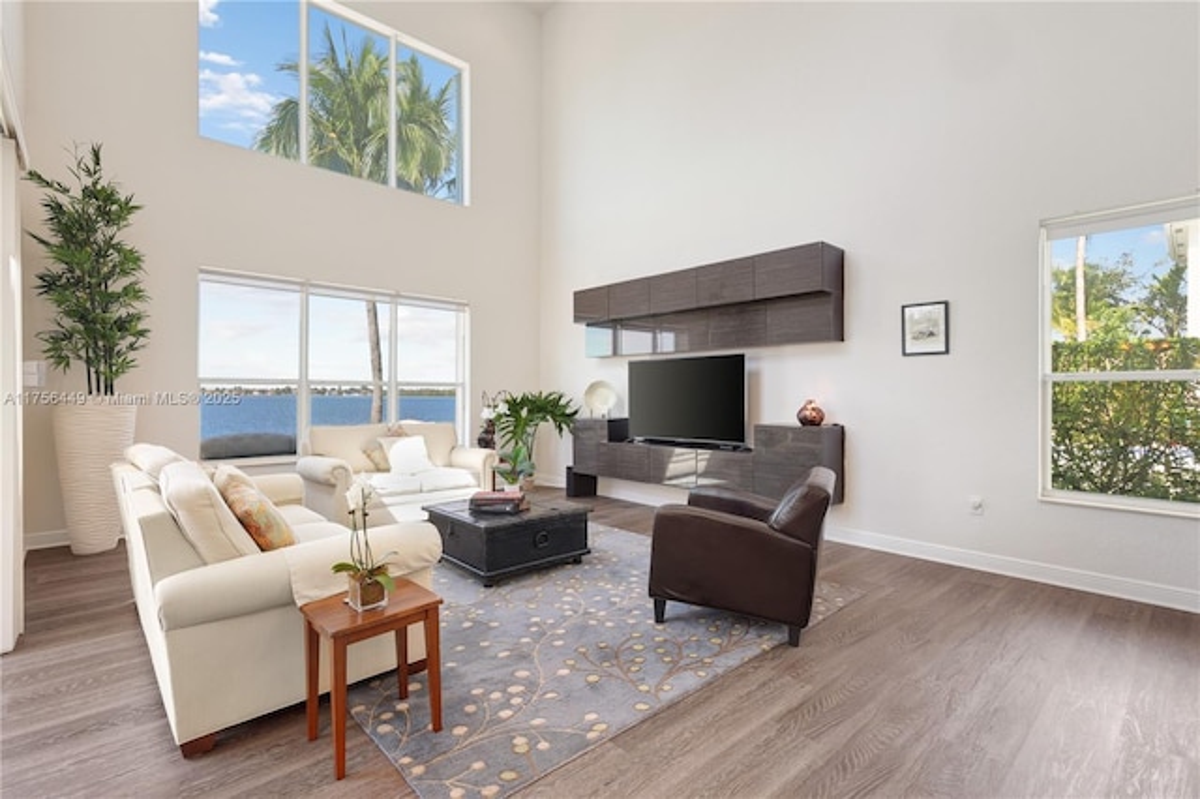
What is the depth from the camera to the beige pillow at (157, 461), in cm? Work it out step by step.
Edges: (124, 453), (184, 460)
Real size parallel to the image plane ~ 29.2 cm
Size in pixels = sqrt((184 - 124)**2 + (460 - 453)**2) = 60 px
Focal length ~ 570 px
Depth = focal length * real size / size in pixels = 570 * 29.2 / 60 = 277.4 cm
